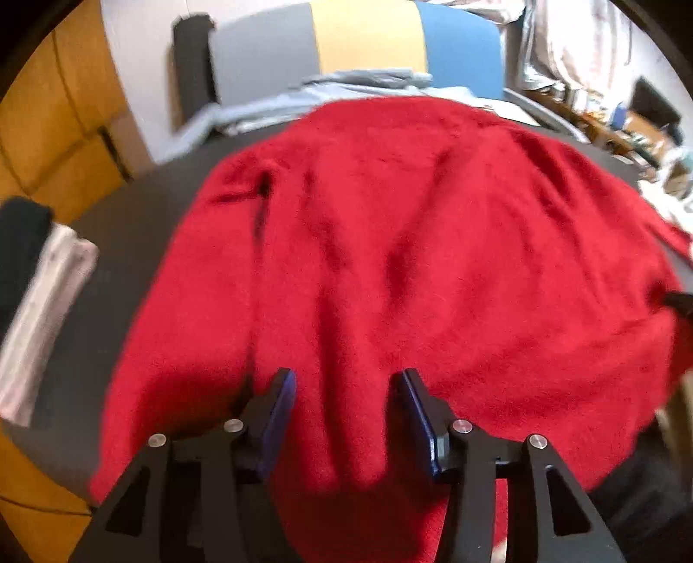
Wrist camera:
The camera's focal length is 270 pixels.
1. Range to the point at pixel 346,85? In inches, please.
24.2
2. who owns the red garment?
Can't tell who owns it from a photo.
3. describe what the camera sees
A red garment is spread over a dark surface in front of two black gripper jaws, with folded cloth stacked at the left, more fabric and a grey, yellow and blue panel at the back, and clutter at the upper right.
